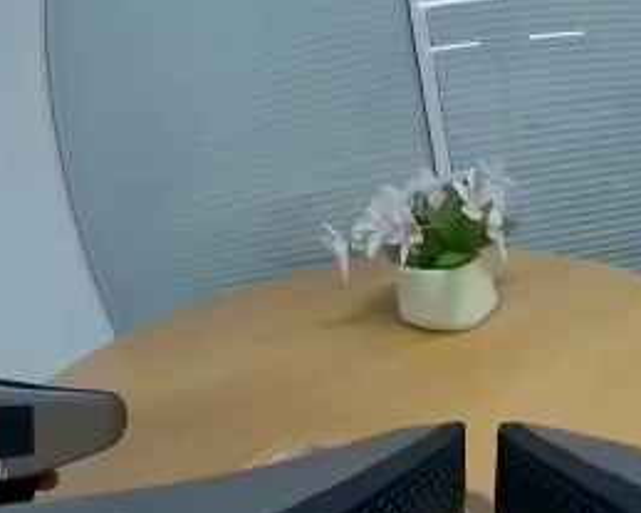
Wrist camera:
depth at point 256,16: 0.82 metres
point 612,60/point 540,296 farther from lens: Point 612,60
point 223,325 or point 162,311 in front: Point 223,325
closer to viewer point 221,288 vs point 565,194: Point 565,194
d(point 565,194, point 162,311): 1.12 metres
